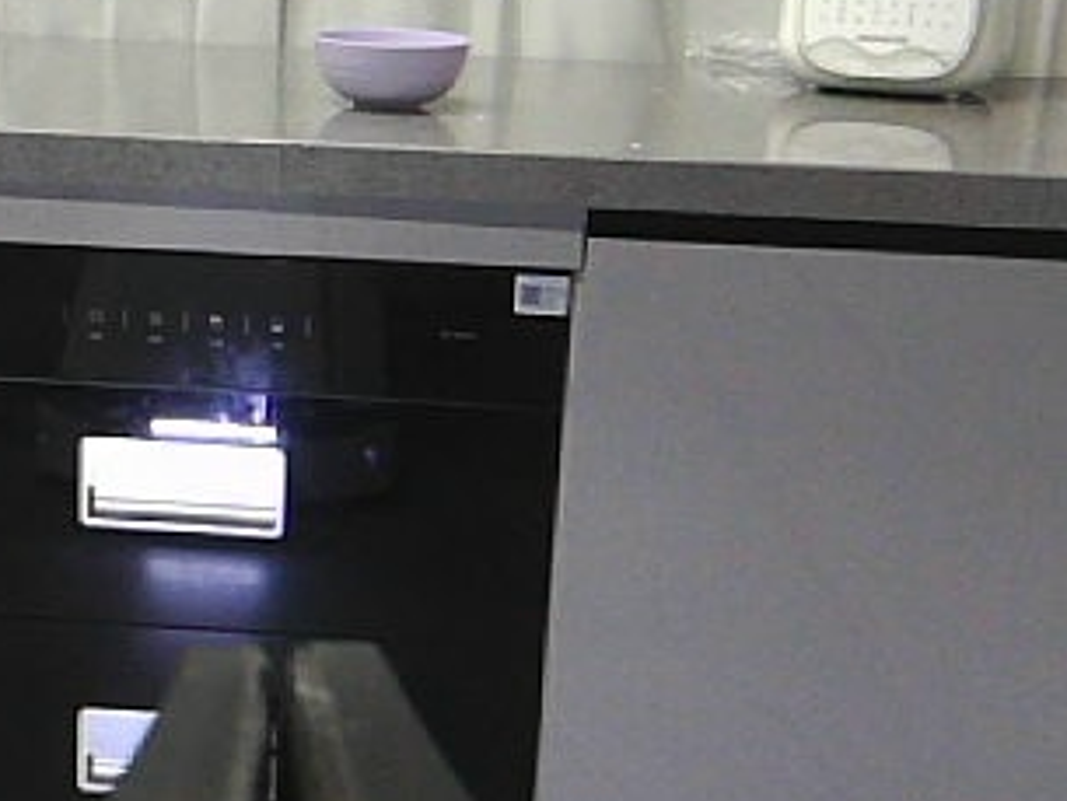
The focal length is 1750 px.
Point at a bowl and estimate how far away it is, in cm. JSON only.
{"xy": [376, 64], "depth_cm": 139.8}
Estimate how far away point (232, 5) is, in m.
1.88
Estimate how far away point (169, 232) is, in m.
1.31
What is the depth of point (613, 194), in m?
1.26
